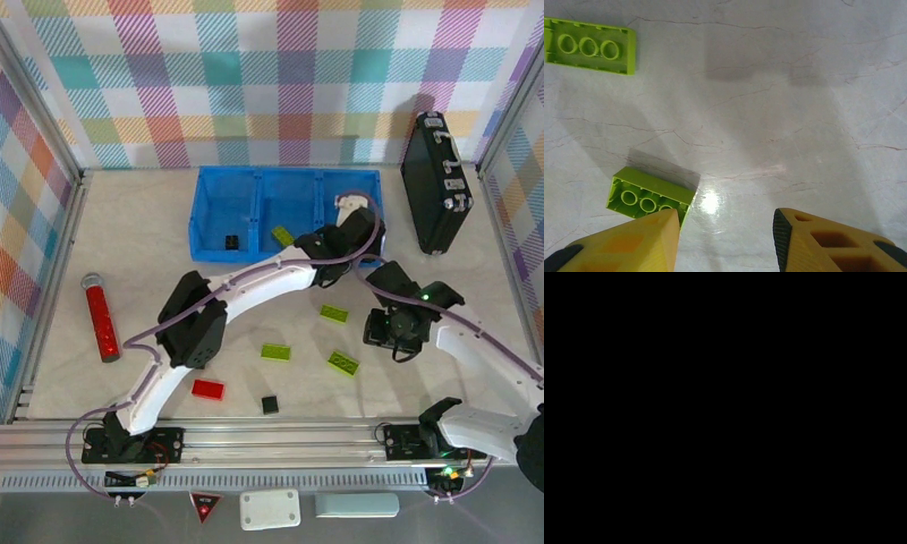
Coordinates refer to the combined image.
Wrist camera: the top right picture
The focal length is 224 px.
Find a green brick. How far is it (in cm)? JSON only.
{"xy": [652, 198], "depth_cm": 17.4}
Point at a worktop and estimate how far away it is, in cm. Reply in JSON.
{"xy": [787, 96], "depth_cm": 16.4}
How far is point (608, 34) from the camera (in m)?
0.156
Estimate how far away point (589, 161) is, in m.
0.195
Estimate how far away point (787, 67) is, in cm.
15.8
